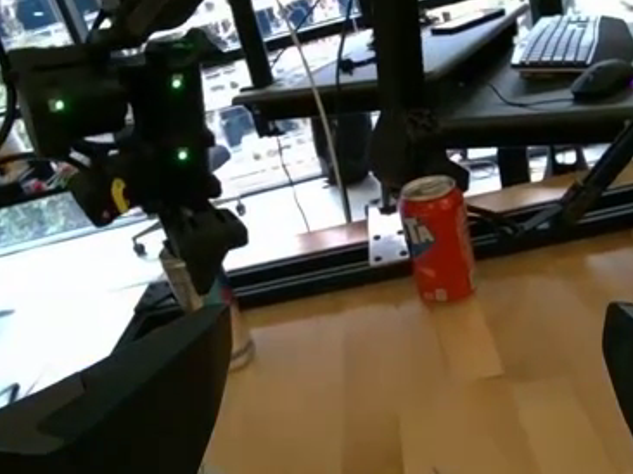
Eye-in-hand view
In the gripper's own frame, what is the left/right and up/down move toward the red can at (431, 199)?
0.057 metres right, 0.097 metres down
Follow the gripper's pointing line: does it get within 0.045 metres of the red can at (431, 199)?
no
